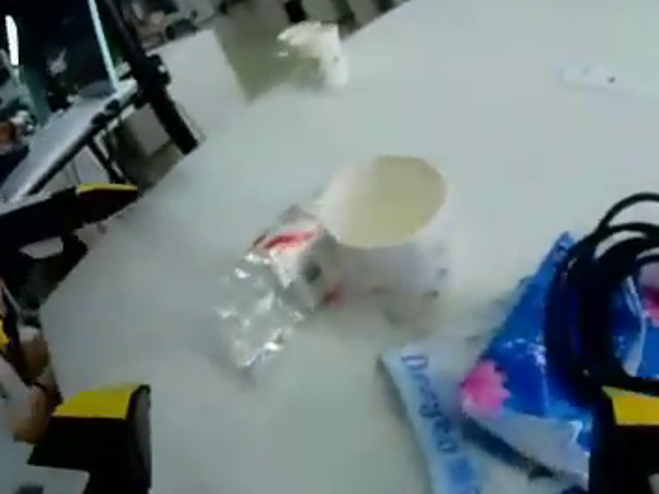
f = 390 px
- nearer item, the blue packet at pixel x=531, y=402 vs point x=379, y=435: the blue packet at pixel x=531, y=402
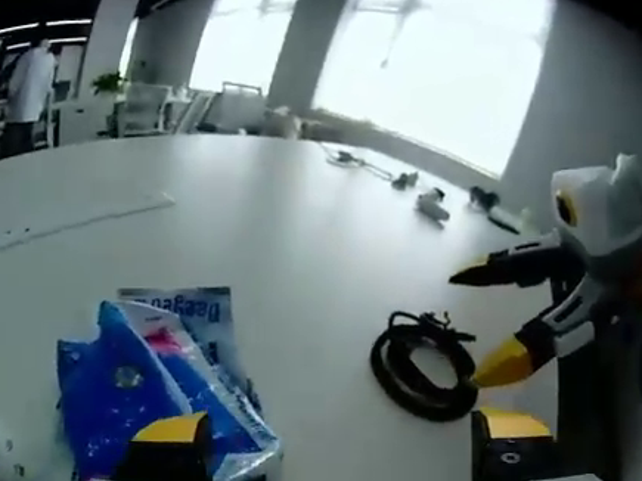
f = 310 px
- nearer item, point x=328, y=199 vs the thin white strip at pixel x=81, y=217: the thin white strip at pixel x=81, y=217
